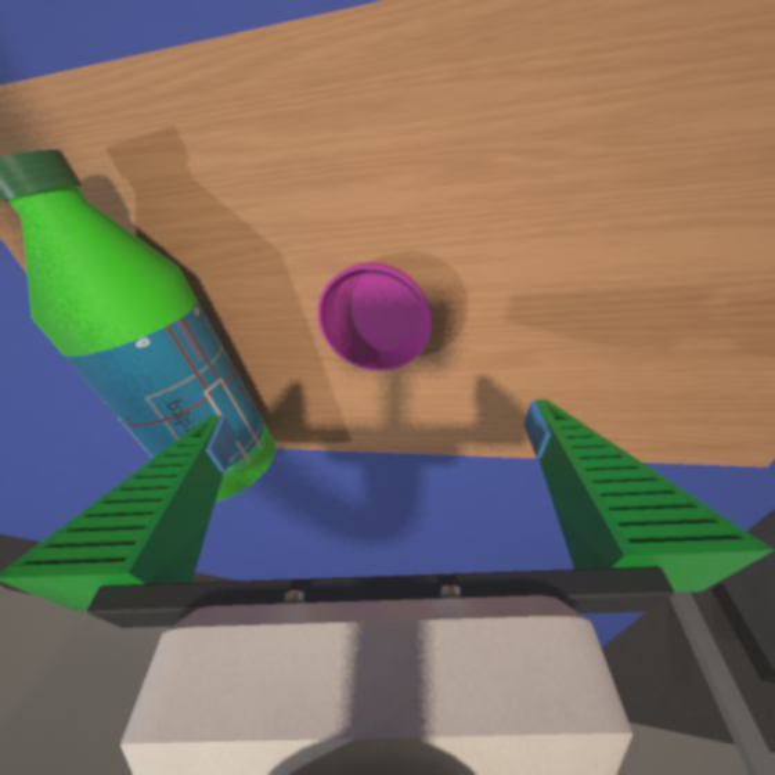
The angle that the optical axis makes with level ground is 52 deg.
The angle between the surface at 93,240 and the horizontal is 69 deg.
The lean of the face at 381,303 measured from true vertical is 90 deg.
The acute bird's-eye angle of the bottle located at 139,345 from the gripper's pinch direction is 81 deg.
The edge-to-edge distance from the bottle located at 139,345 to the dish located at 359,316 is 0.064 meters.
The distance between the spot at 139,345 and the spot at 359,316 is 0.110 meters.
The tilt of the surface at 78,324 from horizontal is 17 deg.
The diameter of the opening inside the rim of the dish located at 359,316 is 0.058 meters.
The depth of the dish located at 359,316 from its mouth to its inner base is 0.013 meters.
